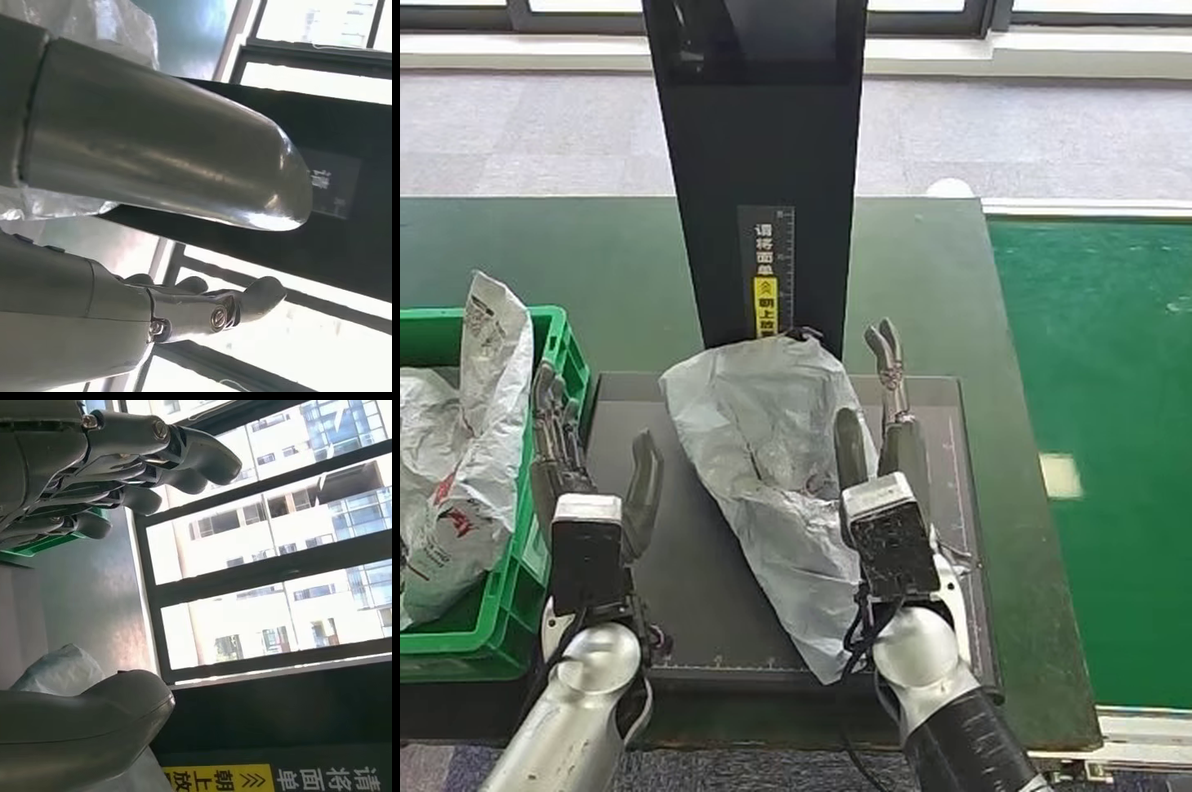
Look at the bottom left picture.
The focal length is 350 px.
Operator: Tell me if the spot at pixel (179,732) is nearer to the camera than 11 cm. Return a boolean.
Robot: false
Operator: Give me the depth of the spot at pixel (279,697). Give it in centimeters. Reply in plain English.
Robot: The distance between the camera and the spot at pixel (279,697) comes out to 24.1 cm.
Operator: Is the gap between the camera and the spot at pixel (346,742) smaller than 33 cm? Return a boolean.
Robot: true
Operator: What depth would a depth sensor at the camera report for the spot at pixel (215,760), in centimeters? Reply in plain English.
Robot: In this image, the depth of the spot at pixel (215,760) is roughly 24.6 cm.
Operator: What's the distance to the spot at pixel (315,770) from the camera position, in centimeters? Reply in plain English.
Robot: The camera is separated from the spot at pixel (315,770) by 23.0 cm.
